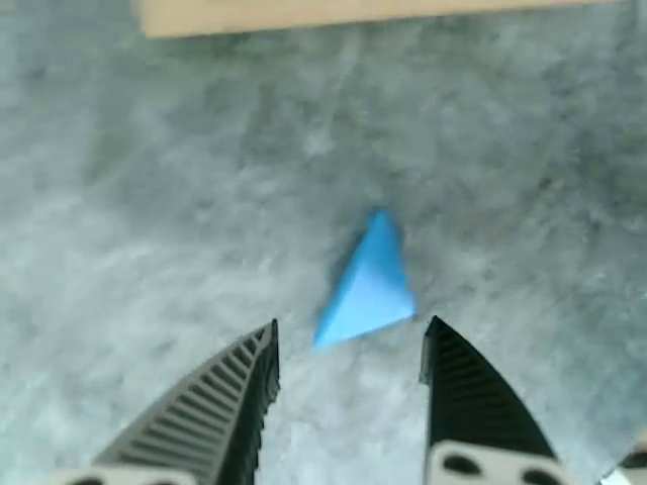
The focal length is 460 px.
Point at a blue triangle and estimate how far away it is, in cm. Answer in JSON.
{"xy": [374, 298], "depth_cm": 14.4}
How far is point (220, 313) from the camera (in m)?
0.15
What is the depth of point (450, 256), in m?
0.15
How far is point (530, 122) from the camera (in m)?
0.13
